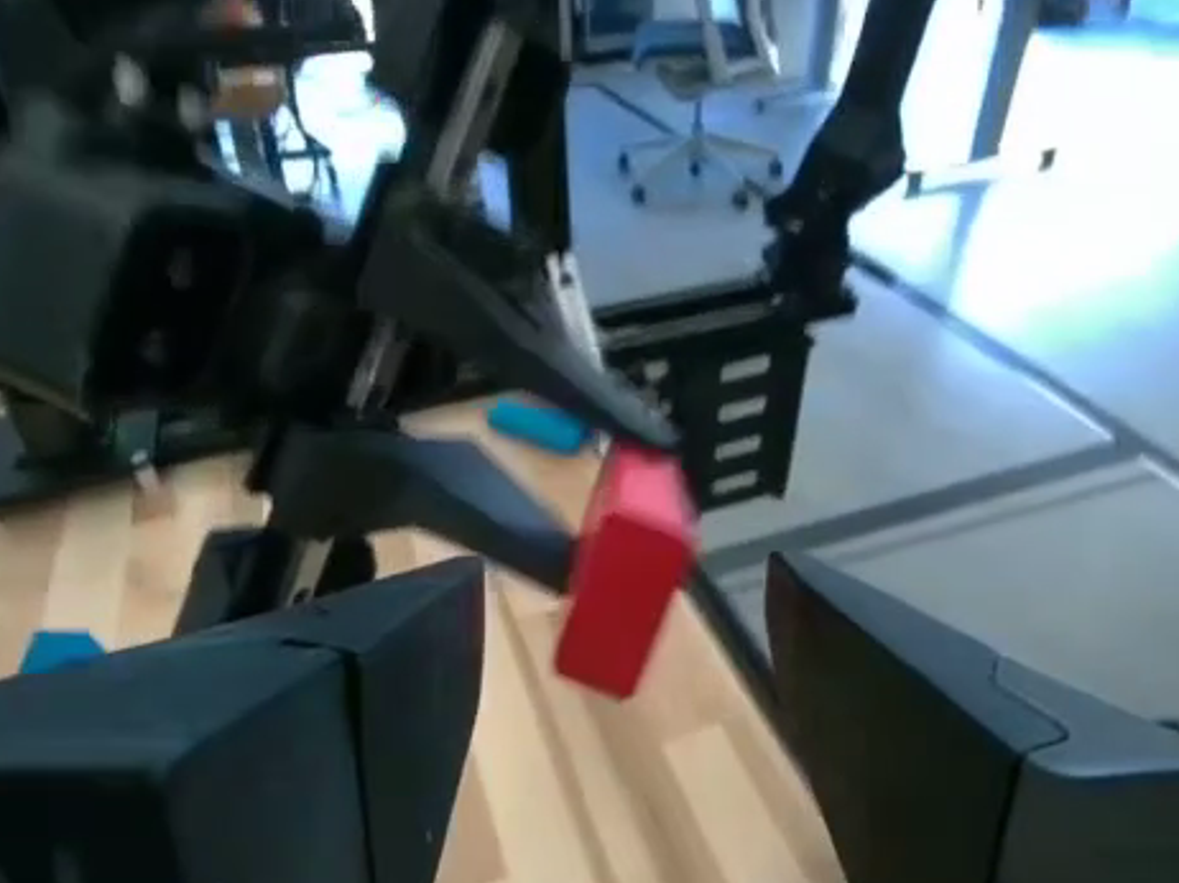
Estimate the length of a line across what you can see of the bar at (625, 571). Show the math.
Physical span ≈ 1.6 cm
Opposite edges: (576, 555), (678, 588)
Span in the image = √((678 - 576)² + (588 - 555)²) = 107 px
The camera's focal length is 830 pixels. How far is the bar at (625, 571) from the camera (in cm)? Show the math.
Depth = focal length × physical span / span in the image = 830 × 1.6 / 107 = 12.4 cm
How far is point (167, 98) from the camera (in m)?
0.214
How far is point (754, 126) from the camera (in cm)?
372.9
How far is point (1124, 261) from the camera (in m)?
2.733
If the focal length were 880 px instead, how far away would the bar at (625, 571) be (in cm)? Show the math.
Depth = focal length × physical span / span in the image = 880 × 1.6 / 107 = 13.2 cm
